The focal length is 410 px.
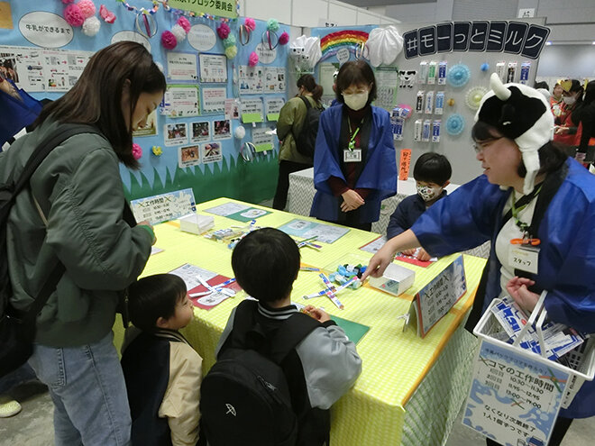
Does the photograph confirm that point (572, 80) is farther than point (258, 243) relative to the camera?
Yes

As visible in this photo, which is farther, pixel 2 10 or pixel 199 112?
pixel 199 112

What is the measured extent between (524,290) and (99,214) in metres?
1.03

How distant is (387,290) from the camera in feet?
5.09

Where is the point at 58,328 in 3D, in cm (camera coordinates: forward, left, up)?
(97, 56, -25)

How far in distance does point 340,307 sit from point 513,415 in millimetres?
596

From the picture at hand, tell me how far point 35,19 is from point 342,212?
2.23 m

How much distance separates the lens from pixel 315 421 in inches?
41.1

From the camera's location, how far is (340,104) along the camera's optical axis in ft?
7.38

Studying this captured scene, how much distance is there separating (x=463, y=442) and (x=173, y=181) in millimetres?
2981

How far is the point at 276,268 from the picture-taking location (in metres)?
1.02

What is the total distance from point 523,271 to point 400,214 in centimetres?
103

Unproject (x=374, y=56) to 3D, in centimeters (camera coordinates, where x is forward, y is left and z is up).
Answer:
(412, -77, 167)

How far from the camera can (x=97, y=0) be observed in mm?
2855

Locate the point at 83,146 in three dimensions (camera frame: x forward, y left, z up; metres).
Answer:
(0.88, 0.46, 0.16)

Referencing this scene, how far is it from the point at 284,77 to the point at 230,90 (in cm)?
90

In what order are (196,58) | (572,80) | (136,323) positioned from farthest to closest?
(572,80) → (196,58) → (136,323)

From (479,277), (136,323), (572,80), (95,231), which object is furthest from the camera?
(572,80)

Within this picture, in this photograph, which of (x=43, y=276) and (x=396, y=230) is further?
(x=396, y=230)

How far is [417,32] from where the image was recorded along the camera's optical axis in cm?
392

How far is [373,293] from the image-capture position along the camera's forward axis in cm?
155

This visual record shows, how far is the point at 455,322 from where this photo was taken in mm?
1384

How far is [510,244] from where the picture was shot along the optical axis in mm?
1096
